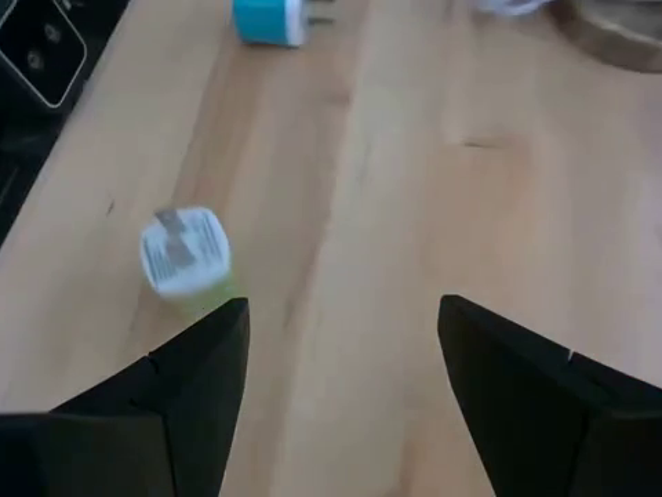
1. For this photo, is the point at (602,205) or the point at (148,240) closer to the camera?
The point at (148,240)
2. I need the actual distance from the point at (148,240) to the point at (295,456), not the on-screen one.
9.3 centimeters
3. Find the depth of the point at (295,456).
15.8 centimeters
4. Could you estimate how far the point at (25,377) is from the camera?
16.8 centimeters
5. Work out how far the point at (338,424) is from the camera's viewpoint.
16.3 centimeters
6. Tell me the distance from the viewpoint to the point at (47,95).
20.2 centimeters
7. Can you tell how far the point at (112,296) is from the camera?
18.2 centimeters
